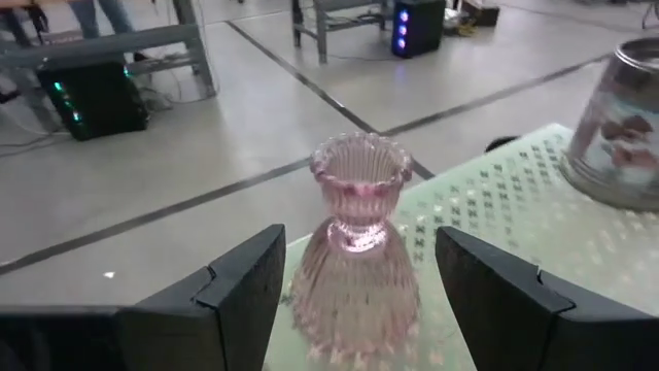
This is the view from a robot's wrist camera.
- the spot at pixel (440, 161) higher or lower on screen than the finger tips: higher
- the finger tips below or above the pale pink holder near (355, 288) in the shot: above
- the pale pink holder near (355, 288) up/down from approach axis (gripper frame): down: 3.5 cm
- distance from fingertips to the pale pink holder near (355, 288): 4.4 cm
